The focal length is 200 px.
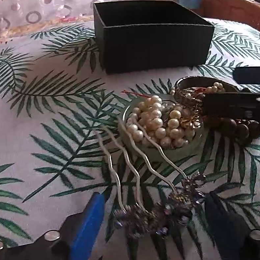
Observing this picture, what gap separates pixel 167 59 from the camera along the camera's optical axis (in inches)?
8.53

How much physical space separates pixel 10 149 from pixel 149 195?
122 mm

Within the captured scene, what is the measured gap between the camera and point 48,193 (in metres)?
0.13

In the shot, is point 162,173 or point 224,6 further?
point 224,6

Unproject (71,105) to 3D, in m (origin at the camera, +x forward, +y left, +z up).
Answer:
(0.188, 0.056, 0.024)

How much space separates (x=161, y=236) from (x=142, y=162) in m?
0.06

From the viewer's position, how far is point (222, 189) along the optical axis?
0.424 ft

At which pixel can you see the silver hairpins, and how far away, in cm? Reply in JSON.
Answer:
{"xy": [159, 214], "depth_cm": 11.2}

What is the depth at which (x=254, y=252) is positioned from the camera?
0.06 m

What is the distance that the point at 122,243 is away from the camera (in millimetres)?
107

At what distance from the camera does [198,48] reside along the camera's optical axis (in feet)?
0.70

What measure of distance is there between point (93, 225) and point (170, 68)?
7.69 inches

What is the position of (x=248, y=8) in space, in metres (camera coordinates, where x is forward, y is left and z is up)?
(1.155, -0.863, 0.960)

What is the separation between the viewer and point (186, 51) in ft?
0.70

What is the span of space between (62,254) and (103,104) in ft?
0.46

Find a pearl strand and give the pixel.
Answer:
(162, 125)

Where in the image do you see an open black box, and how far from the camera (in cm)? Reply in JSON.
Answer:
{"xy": [152, 35], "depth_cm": 19.0}

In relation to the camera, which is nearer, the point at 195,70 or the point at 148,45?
the point at 148,45

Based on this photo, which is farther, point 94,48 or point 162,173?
point 94,48

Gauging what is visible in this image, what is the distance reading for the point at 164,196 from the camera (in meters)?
0.13
